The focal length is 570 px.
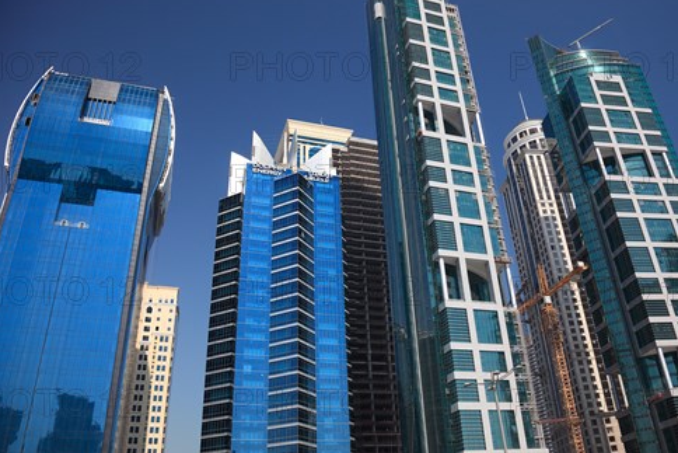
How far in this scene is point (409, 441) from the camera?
7902 centimetres

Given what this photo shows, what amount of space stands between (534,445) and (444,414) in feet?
37.9

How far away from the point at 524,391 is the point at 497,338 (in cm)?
780

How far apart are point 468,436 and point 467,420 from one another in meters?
1.94

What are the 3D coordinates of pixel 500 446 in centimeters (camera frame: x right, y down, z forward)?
(1951, 2643, 6841)

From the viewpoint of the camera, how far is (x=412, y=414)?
257 feet

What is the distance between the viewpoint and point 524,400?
75046 mm

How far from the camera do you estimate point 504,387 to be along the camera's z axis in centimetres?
7372

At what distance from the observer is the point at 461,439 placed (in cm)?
6838

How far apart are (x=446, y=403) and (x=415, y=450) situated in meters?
10.3

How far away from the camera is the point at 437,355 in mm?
75776

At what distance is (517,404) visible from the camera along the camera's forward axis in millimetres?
72129

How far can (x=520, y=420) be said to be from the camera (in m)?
71.5

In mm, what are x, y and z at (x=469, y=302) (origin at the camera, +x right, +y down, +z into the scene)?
(17902, 10303, 77373)

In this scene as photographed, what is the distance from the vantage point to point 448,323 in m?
74.9

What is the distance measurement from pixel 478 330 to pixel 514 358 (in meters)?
6.56

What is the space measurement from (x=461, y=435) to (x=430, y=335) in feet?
45.9

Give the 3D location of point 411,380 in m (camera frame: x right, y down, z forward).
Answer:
(10.16, 21.49, 79.88)
